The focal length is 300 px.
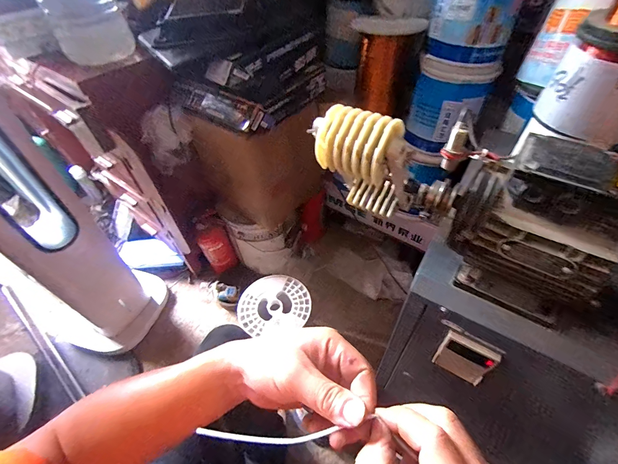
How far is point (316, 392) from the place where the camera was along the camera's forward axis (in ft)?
0.695

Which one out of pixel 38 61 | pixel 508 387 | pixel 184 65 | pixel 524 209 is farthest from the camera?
pixel 508 387

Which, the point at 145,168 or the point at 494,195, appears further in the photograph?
the point at 145,168

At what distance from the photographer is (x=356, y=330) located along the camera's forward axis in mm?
1115

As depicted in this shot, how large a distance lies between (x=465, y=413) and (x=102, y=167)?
1.212 m

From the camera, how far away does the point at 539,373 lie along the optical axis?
2.479 feet

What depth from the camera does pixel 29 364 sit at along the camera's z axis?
2.728ft

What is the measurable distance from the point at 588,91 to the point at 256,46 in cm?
54.1

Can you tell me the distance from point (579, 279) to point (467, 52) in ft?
1.836

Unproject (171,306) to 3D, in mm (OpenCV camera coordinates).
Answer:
(-489, 264, 1084)

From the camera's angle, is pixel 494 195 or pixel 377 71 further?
pixel 377 71

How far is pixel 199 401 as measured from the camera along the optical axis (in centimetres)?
27.2

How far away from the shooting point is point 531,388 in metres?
0.754

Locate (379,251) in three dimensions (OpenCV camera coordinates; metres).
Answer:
(0.265, 0.075, 1.145)

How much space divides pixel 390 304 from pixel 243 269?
0.559m

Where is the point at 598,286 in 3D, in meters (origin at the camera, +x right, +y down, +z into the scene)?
(0.298, 0.056, 0.313)

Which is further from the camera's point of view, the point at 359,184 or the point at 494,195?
the point at 359,184

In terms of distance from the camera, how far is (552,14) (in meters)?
0.539

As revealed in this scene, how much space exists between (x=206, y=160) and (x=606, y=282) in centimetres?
82.8

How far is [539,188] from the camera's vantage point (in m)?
0.321

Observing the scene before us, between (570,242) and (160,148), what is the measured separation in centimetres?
80.7

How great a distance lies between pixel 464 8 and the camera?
1.947ft

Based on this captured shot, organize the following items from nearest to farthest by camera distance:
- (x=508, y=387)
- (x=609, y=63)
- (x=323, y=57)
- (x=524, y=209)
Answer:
(x=524, y=209) → (x=609, y=63) → (x=508, y=387) → (x=323, y=57)
